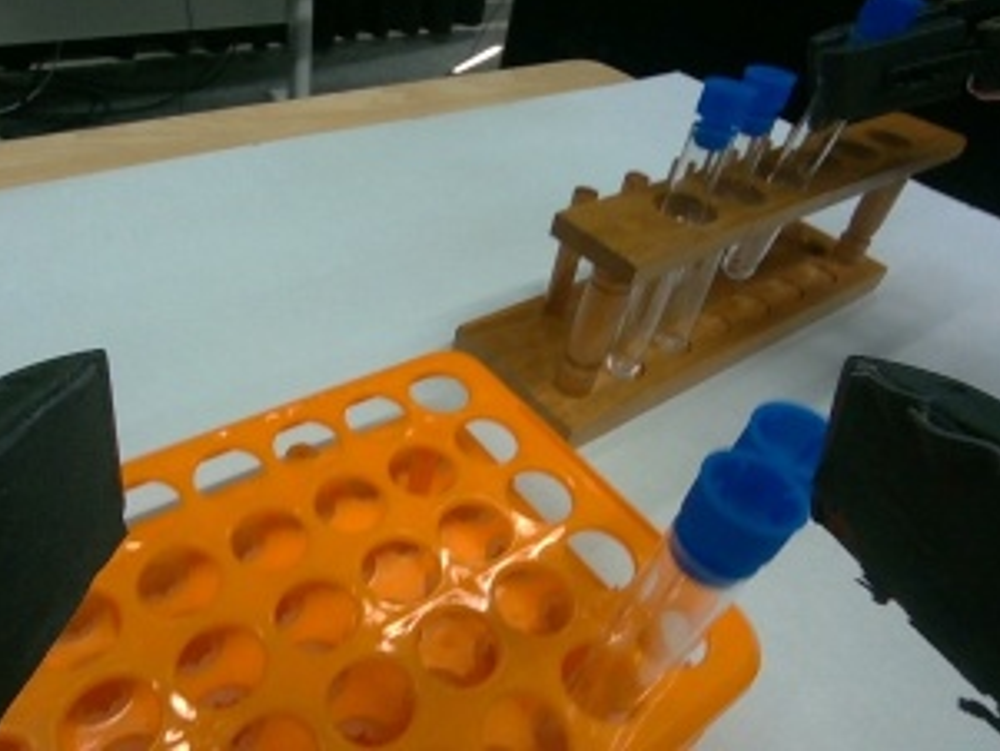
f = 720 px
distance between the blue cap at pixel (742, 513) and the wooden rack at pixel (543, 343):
18.8cm
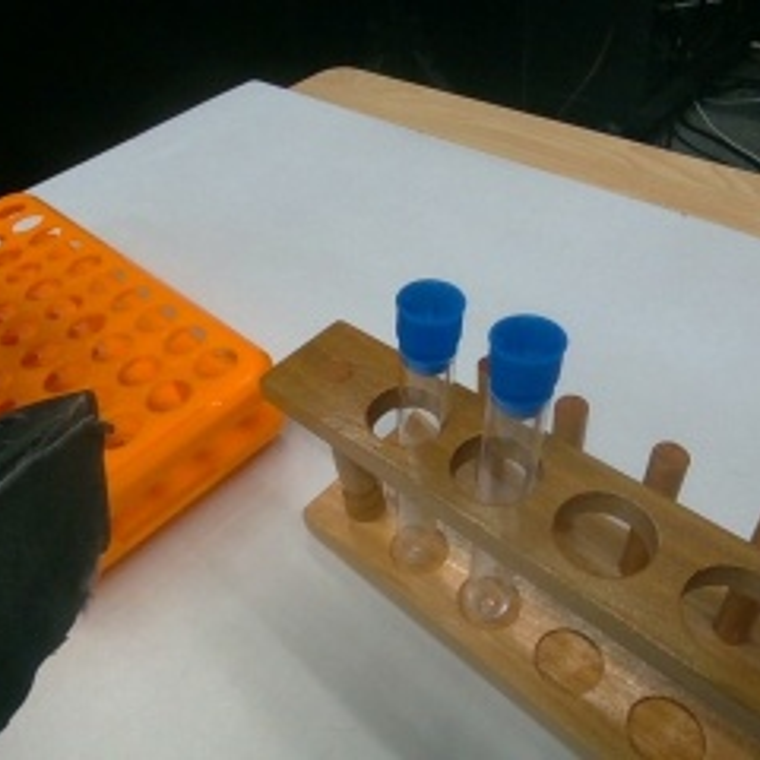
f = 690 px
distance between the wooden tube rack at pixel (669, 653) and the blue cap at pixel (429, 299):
9.0cm
